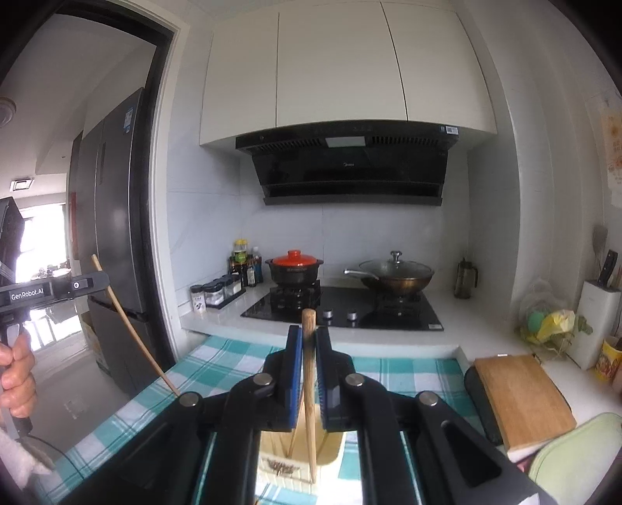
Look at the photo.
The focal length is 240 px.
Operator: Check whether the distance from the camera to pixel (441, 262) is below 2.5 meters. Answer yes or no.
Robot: Yes
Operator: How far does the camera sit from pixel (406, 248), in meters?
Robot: 1.137 meters
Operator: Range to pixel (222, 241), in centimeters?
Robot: 116.7 centimeters
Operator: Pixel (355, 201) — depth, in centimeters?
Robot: 111.0 centimeters
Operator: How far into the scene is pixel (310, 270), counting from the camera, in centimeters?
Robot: 98.4 centimeters
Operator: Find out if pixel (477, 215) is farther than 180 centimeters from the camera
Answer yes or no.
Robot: No
